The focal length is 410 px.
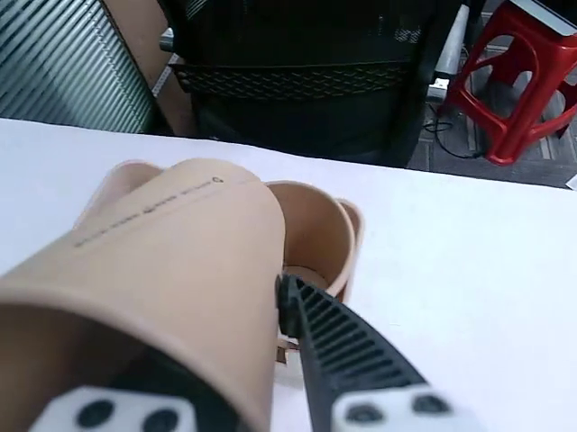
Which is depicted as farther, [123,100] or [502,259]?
[123,100]

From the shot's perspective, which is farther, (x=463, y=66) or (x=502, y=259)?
(x=463, y=66)

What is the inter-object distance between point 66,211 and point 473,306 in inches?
15.54

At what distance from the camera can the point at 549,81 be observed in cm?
103.1

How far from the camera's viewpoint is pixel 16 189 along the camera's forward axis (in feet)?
1.392

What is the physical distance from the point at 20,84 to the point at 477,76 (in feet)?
4.309

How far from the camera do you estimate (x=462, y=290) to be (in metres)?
0.356

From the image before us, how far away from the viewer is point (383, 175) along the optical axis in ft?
1.389

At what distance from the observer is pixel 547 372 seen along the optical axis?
1.045ft

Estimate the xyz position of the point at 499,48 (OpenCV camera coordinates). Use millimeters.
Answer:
(687, -572, 1384)

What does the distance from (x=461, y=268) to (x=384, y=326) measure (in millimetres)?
91

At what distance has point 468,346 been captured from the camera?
13.00 inches

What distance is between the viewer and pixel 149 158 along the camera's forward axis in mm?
443

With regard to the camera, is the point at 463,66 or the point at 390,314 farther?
the point at 463,66

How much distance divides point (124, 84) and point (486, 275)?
1066 mm

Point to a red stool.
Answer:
(523,73)

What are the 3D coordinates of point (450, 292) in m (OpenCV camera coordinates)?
(0.134, 0.067, 0.355)

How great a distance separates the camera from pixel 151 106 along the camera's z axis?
1217 millimetres
